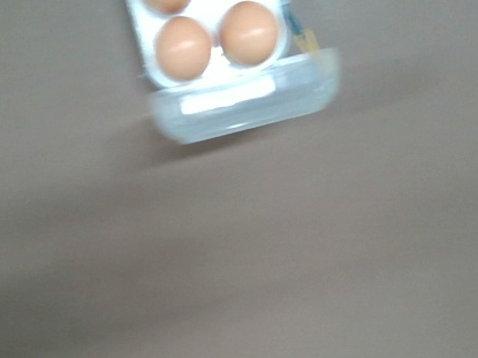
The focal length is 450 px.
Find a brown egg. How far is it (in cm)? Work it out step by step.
Pixel: (249, 29)
Edge pixels: (249, 1), (249, 65)
Size in pixels = 65 - 1 = 64 px
Actual size ≈ 4.0 cm
Distance = focal length × actual size / size in pixels = 450 × 4.0 / 64 = 28.1 cm
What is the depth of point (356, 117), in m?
0.364
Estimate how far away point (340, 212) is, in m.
0.390
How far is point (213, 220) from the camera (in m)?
0.382
